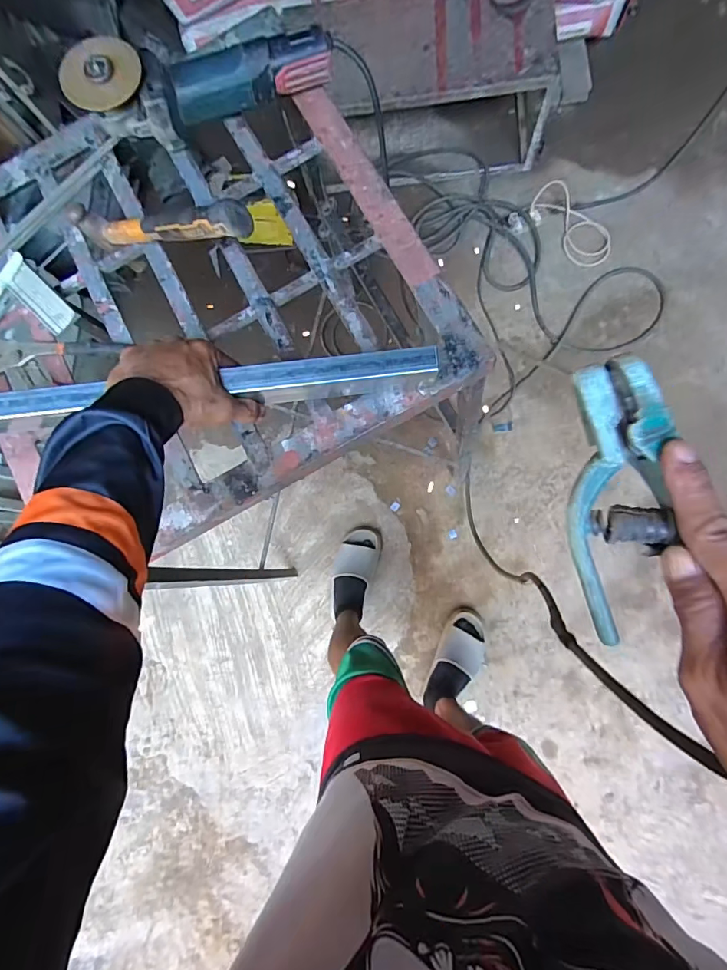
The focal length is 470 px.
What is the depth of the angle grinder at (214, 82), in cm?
51.0
